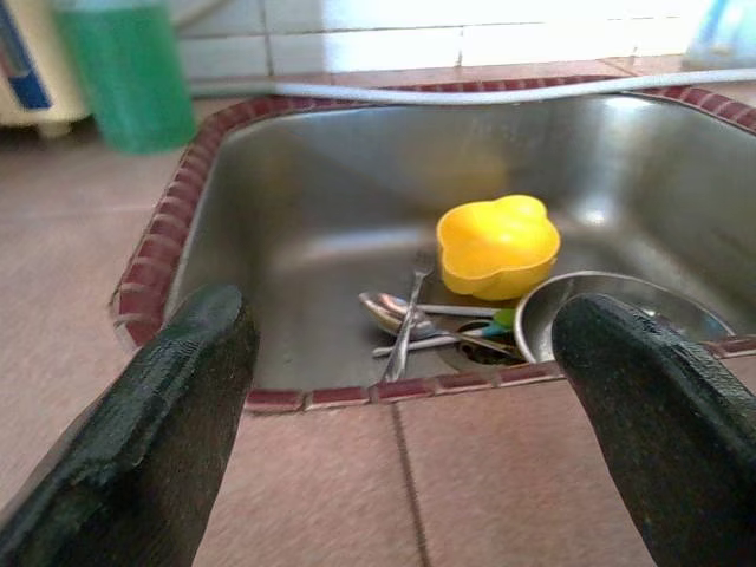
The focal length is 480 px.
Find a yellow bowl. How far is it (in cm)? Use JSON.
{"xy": [496, 246], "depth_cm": 42.2}
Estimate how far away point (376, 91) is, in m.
0.41
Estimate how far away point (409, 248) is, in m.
0.47
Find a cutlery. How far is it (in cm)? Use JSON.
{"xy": [408, 320], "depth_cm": 39.1}
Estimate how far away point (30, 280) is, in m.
0.20
